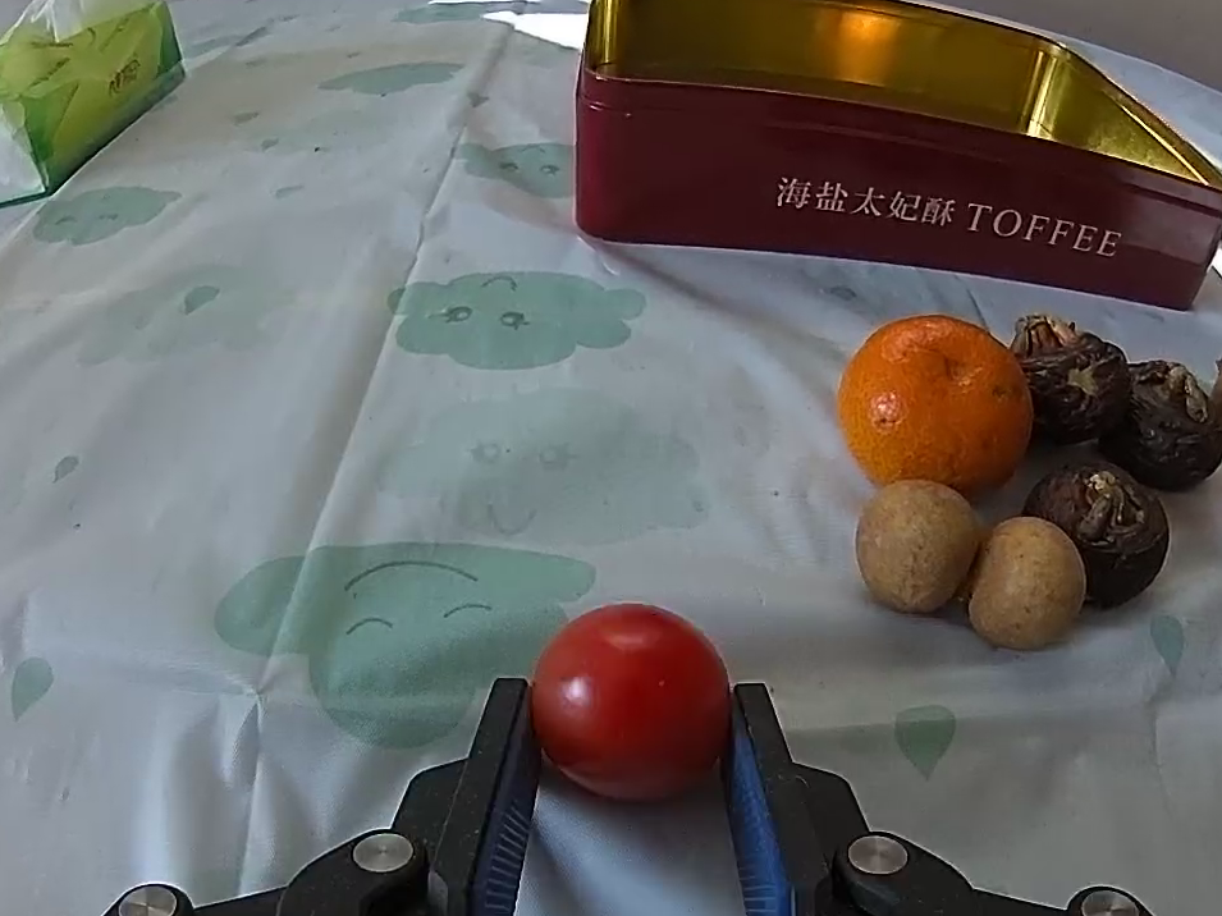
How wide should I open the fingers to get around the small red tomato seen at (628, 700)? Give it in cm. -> 3 cm
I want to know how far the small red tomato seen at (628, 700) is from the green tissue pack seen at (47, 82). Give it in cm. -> 36 cm
